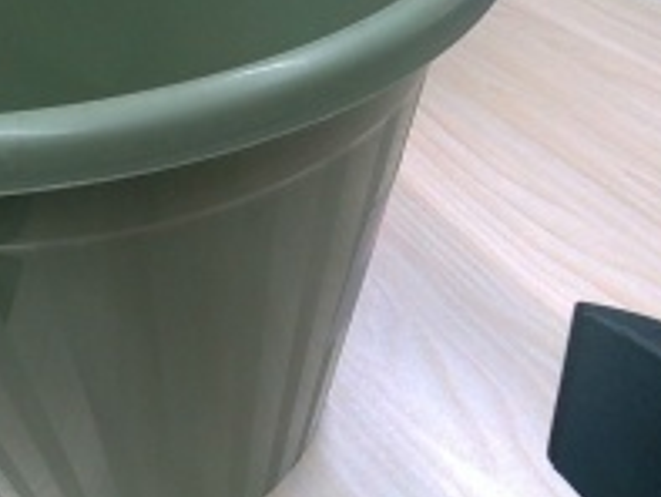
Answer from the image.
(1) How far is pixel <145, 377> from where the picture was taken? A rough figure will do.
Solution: Approximately 0.17 meters.
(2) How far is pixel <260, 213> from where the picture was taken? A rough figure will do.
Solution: Approximately 0.15 meters.
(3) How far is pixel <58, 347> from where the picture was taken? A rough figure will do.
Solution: Approximately 0.16 meters.
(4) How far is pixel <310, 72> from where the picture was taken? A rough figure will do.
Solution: Approximately 0.12 meters.
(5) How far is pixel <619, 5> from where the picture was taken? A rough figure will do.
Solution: Approximately 0.57 meters.
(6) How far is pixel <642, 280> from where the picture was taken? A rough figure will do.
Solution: Approximately 0.37 meters.
